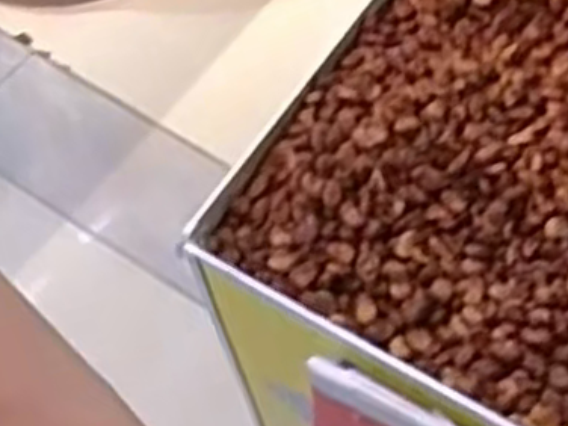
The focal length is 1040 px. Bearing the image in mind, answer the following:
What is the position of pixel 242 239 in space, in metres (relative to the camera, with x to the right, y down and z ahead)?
(-0.033, 0.021, 0.839)

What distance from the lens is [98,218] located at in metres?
1.820

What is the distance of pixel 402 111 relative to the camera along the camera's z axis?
2.807 feet

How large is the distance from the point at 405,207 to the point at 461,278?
2.77 inches

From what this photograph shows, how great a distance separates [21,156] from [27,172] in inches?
1.22

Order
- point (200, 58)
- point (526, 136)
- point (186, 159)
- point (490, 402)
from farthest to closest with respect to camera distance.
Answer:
point (200, 58), point (186, 159), point (526, 136), point (490, 402)

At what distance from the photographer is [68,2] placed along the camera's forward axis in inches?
80.92

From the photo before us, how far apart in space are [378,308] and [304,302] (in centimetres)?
5.8

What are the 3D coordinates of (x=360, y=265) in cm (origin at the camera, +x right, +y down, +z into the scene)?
(5.9, 4.0, 80.8)

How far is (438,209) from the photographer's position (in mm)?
819

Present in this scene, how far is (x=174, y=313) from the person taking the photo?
71.97 inches

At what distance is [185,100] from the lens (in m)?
2.007

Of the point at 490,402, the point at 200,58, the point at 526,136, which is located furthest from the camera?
the point at 200,58

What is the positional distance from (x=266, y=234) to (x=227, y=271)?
44mm

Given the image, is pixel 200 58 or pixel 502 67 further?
pixel 200 58

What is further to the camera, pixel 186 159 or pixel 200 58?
pixel 200 58

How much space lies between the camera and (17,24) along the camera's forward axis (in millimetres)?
2052

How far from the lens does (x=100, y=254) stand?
5.978 feet

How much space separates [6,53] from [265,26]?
1.606ft

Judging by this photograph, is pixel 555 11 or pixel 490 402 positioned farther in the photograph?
pixel 555 11

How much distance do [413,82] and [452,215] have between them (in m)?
0.124

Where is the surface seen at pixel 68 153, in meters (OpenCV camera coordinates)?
(-0.375, -0.105, 1.862)

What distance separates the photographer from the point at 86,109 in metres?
1.890
